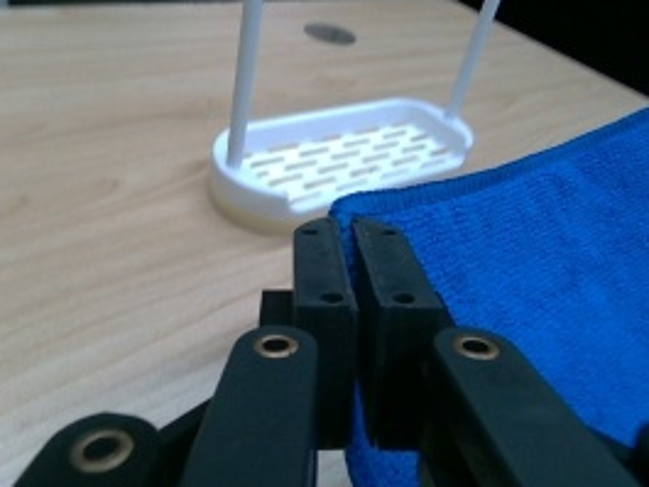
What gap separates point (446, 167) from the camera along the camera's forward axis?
313 mm

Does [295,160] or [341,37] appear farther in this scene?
[341,37]

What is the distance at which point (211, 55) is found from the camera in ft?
1.31

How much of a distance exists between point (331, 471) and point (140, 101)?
0.827ft

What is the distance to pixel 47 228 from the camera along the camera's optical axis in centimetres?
22.9

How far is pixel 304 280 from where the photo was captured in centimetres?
8.1

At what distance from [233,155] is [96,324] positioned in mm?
99

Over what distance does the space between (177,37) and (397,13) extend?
273 millimetres

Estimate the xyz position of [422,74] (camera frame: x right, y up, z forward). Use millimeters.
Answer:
(83, 145, 460)

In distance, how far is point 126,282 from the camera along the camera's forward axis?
0.22 metres

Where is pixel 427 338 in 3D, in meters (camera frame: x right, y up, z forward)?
(0.014, -0.013, 0.075)

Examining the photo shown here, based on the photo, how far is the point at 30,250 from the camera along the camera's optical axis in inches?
8.56

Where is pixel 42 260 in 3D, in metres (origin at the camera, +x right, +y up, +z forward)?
(-0.118, -0.007, 0.215)

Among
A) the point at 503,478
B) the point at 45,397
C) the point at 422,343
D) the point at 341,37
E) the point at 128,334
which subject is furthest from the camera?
the point at 341,37

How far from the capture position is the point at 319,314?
7.5 centimetres

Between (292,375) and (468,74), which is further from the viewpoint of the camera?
(468,74)

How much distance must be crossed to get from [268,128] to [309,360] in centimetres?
23.9

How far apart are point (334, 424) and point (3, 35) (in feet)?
1.30

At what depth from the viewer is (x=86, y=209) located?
24.3 centimetres

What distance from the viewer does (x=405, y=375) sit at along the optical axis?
7.6 cm

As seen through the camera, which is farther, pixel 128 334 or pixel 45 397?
pixel 128 334

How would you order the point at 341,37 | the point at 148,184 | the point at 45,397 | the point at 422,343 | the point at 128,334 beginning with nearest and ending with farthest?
the point at 422,343 < the point at 45,397 < the point at 128,334 < the point at 148,184 < the point at 341,37

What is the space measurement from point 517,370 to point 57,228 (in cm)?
22.0
